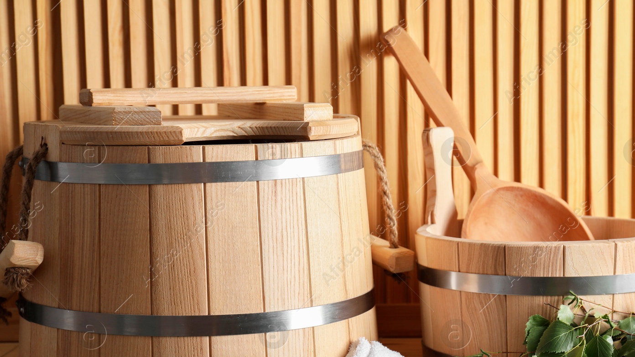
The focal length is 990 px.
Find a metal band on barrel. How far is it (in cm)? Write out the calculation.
Location: (195, 321)
Opposite edges: (23, 318), (374, 303)
Size in the image = √((374 - 23)² + (318 - 303)²) = 351 px
Physical size ≈ 33.5 cm
Depth = focal length × physical size / size in the image = 990 × 33.5 / 351 = 94.5 cm
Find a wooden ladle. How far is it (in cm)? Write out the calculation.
Location: (491, 192)
Opposite edges: (382, 34), (542, 240)
Size in the image = √((542 - 382)² + (240 - 34)²) = 261 px
Physical size ≈ 30.2 cm
Depth = focal length × physical size / size in the image = 990 × 30.2 / 261 = 114.6 cm
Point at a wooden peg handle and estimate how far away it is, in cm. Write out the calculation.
Location: (185, 95)
Opposite edges: (79, 98), (295, 93)
Size in the image = √((295 - 79)² + (98 - 93)²) = 216 px
Physical size ≈ 22.4 cm
Depth = focal length × physical size / size in the image = 990 × 22.4 / 216 = 102.7 cm
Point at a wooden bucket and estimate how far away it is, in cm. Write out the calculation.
Location: (191, 271)
Opposite edges: (22, 297), (369, 247)
Size in the image = √((369 - 22)² + (297 - 247)²) = 351 px
Physical size ≈ 33.5 cm
Depth = focal length × physical size / size in the image = 990 × 33.5 / 351 = 94.5 cm
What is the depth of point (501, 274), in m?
0.978
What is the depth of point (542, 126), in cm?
122.5
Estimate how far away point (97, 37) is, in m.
1.199
